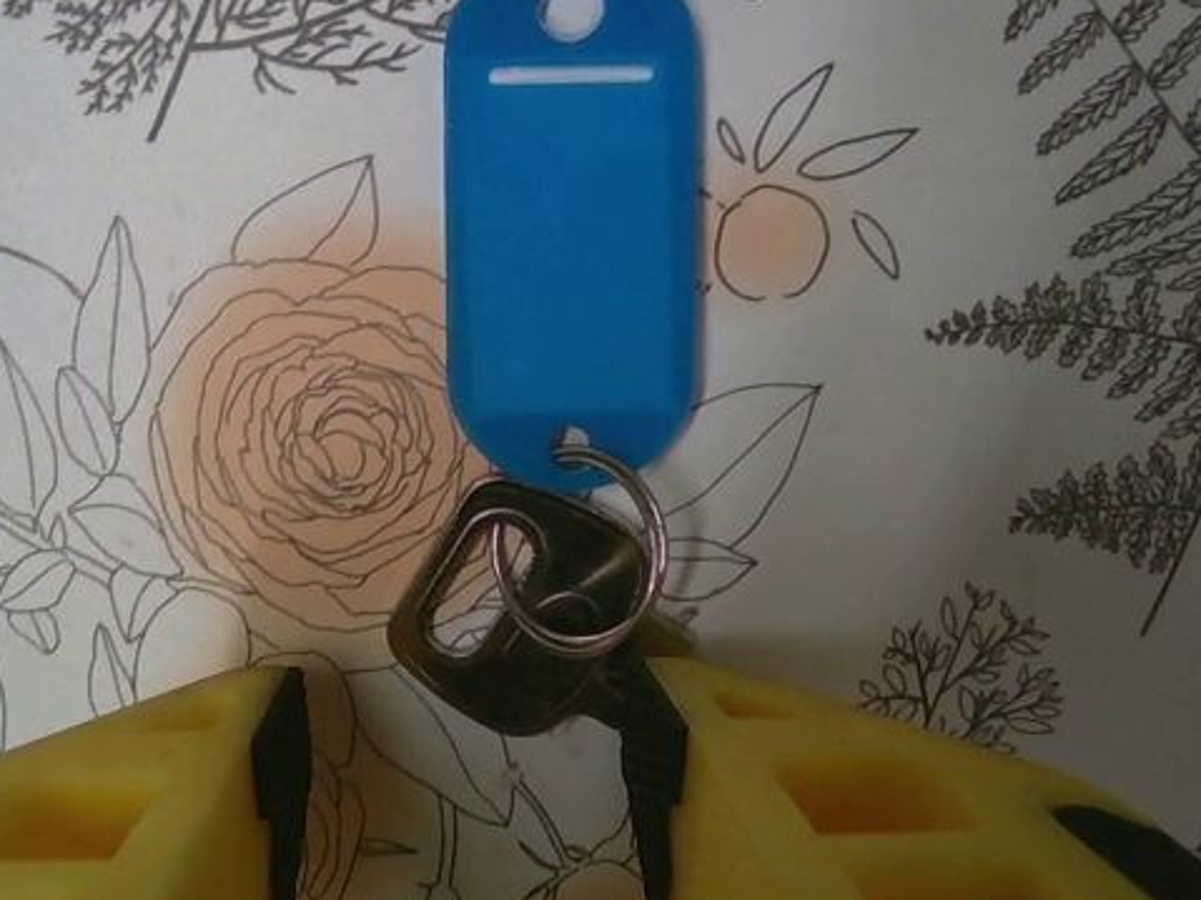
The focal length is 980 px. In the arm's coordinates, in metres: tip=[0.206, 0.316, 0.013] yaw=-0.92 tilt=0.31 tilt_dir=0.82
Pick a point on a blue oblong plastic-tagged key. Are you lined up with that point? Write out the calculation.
Blue oblong plastic-tagged key: pixel (567, 136)
Going straight down, the gripper lands at: (469, 695)
Offset right in the image: about 0.009 m
Offset up in the image: about 0.053 m
Image right, in the arm's axes = (cos(yaw), sin(yaw)) = (cos(-0.92), sin(-0.92)) = (0.606, -0.796)
Image up, in the arm's axes = (-sin(yaw), cos(yaw)) = (0.796, 0.606)
Move = offset right * image right + offset up * image up = 0.009 * (0.606, -0.796) + 0.053 * (0.796, 0.606) = (0.048, 0.025) m
New position = tip + move = (0.206, 0.316) + (0.048, 0.025) = (0.254, 0.341) m
Distance to move = sqrt(0.048^2 + 0.025^2) = 0.054 m
Lined up (within 0.02 m)? 0.054 >= 0.02, so no
